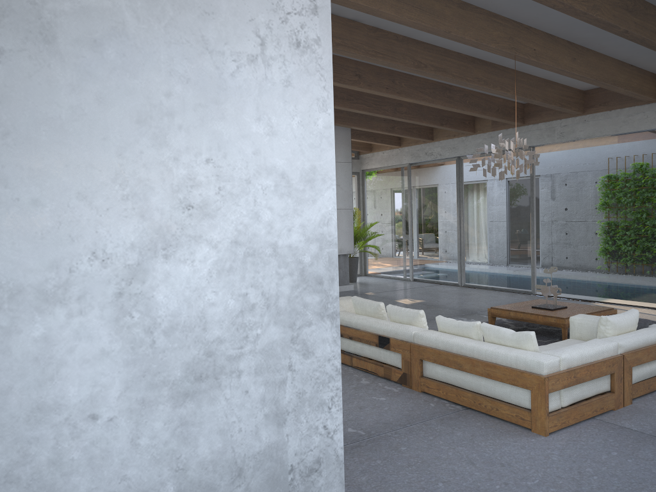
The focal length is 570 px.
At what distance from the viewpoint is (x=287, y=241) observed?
176cm

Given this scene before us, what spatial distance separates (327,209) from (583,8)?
187 inches

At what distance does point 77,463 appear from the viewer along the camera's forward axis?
1.44 meters

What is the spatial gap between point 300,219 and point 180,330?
1.63ft

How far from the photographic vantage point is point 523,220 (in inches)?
421

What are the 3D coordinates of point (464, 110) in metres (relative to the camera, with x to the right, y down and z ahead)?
(2.28, -2.26, 9.50)

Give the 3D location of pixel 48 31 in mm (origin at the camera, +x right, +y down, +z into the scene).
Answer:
(-678, -521, 1377)

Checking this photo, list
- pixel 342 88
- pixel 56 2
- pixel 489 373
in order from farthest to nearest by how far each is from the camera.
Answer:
pixel 342 88
pixel 489 373
pixel 56 2

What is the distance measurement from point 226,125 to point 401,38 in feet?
20.1

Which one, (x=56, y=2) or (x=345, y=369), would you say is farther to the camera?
(x=345, y=369)

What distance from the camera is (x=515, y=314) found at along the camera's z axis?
22.7 ft

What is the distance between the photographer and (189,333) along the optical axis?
1.59 metres

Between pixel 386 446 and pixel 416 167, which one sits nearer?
pixel 386 446

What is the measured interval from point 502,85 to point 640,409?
5267 millimetres

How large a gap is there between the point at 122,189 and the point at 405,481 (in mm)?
2608

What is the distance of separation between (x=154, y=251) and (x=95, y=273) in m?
0.16

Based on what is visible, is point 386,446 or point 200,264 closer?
point 200,264

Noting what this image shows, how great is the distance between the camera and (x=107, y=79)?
1.46m

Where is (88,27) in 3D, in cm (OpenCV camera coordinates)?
(-60, -55, 143)

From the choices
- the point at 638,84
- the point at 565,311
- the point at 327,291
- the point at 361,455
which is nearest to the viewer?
the point at 327,291

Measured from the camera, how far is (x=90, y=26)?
143 centimetres

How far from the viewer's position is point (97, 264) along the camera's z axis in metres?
1.45

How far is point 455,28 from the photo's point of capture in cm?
607
